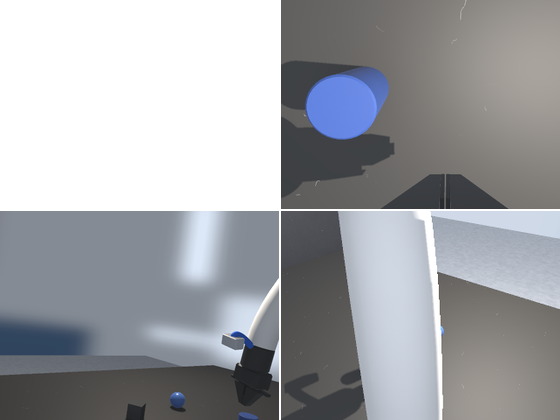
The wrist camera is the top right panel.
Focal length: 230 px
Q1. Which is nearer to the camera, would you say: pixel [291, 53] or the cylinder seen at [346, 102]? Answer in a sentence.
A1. The nearer to the camera, of pixel [291, 53] and the cylinder seen at [346, 102], is the cylinder seen at [346, 102].

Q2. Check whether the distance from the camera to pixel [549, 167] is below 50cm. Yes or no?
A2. Yes.

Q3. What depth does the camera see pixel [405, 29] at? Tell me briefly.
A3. Pixel [405, 29] appears at a camera distance of 19.1cm.

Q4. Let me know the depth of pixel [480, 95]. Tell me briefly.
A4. The photo places pixel [480, 95] at a depth of 20.6cm.

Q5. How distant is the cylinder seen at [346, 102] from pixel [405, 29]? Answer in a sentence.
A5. distance from pixel [405, 29] to the cylinder seen at [346, 102] is roughly 9.1cm

